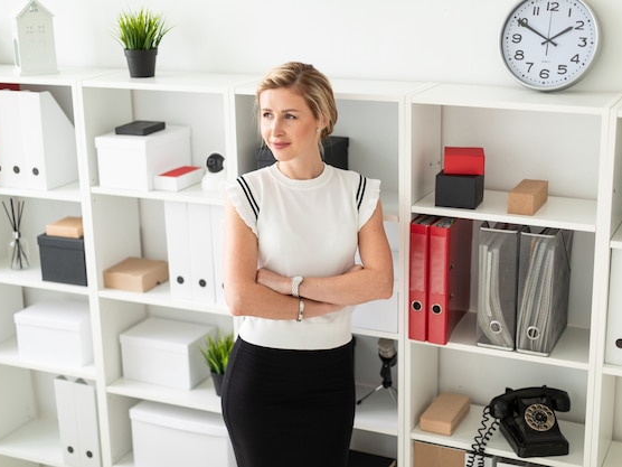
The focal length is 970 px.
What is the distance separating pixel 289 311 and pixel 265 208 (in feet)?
0.97

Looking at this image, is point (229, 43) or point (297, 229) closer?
point (297, 229)

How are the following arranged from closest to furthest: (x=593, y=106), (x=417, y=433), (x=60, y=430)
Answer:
1. (x=593, y=106)
2. (x=417, y=433)
3. (x=60, y=430)

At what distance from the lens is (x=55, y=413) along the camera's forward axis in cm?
414

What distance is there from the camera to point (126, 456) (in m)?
3.76

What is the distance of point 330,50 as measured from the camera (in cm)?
324

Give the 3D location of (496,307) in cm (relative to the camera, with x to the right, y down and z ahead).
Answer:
(56, 22, 290)

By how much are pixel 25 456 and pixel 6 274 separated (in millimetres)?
751

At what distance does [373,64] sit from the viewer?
319cm

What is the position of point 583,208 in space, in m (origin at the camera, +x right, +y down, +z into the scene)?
(0.81, -0.07, 2.88)

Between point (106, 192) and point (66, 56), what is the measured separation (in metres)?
0.66

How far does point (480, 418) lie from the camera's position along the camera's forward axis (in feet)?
10.6

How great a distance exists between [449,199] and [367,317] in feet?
1.64

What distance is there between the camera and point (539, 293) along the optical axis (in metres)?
2.83

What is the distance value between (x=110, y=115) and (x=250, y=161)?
24.3 inches

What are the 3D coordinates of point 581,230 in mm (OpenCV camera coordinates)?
(764, -9, 2733)

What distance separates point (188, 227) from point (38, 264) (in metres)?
0.83

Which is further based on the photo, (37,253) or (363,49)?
(37,253)

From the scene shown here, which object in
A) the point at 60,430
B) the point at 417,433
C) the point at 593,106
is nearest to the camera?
the point at 593,106

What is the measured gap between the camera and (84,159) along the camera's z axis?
11.0 ft

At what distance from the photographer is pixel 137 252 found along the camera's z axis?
372cm

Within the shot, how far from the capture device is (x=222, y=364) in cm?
342
